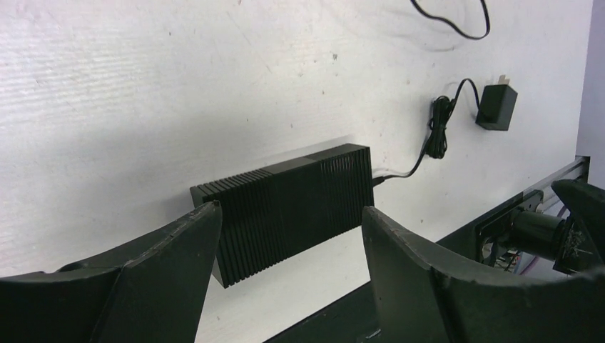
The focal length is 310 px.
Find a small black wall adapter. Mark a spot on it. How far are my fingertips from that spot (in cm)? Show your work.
Where the fingertips would meet: pixel (290, 210), depth ~ 14.9 cm
Small black wall adapter: pixel (499, 98), depth ~ 36.6 cm
Ahead = object depth - fingertip depth = 36.6 - 14.9 = 21.7 cm
Right of the fingertips ~ 24.2 cm
Down from the fingertips ~ -10.9 cm
Total distance = sqrt(ahead**2 + right**2 + down**2) = sqrt(21.7**2 + 24.2**2 + (-10.9)**2) = 34.3 cm
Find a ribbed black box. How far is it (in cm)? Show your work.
Pixel: (292, 203)
Edges: (278, 164), (302, 251)
Size in the image = sqrt((302 - 278)**2 + (251 - 164)**2) = 90 px
Actual size ~ 6.8 cm
Distance = focal length * actual size / size in the image = 310 * 6.8 / 90 = 23.4 cm
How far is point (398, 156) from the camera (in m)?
0.314
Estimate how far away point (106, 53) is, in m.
0.169
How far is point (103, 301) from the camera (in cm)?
6.4
